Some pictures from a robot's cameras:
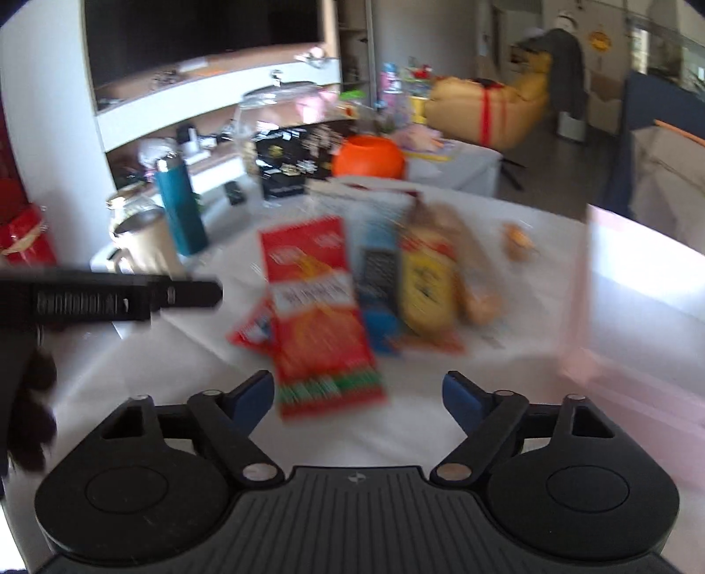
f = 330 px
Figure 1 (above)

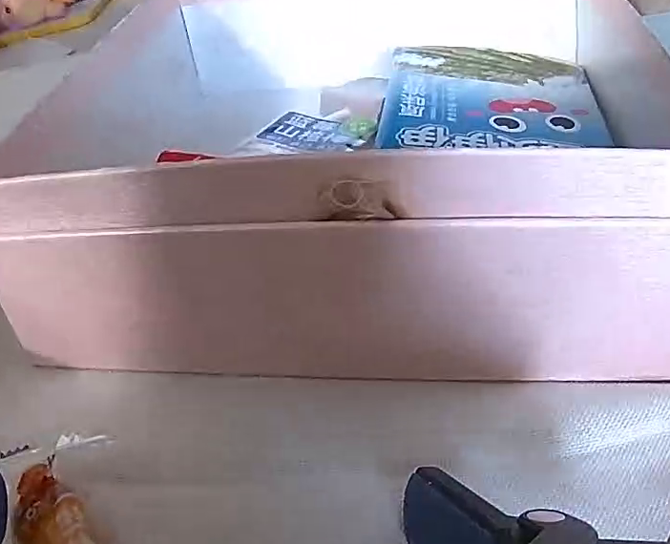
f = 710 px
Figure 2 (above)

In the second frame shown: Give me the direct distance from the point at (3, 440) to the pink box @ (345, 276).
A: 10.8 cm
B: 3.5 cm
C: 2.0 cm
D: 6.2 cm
A
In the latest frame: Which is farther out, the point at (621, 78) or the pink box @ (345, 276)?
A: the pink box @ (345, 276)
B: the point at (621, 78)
B
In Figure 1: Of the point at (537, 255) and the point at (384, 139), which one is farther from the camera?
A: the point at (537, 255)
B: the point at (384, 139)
B
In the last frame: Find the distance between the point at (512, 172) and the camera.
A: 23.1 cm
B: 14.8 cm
B
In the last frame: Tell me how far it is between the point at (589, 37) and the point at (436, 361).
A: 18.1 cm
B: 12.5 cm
A
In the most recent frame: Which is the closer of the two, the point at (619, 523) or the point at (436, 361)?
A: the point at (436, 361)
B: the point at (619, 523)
B
